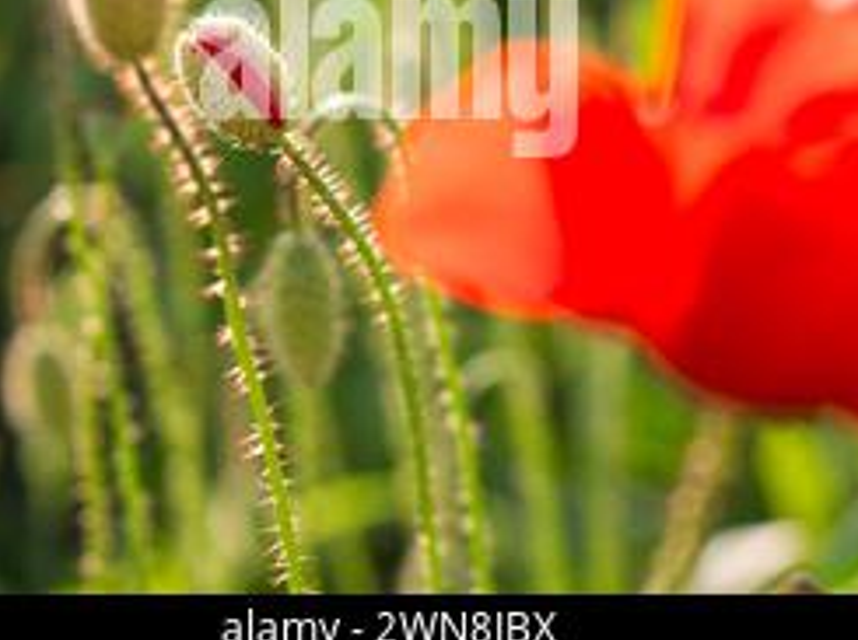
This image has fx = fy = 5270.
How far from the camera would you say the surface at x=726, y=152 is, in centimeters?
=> 58.0 cm
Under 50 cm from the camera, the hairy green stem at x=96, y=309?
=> no
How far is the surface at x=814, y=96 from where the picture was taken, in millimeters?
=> 578 mm
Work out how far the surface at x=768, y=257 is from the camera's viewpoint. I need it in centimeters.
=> 57.4 cm
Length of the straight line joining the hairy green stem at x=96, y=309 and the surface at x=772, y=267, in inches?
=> 6.5 in
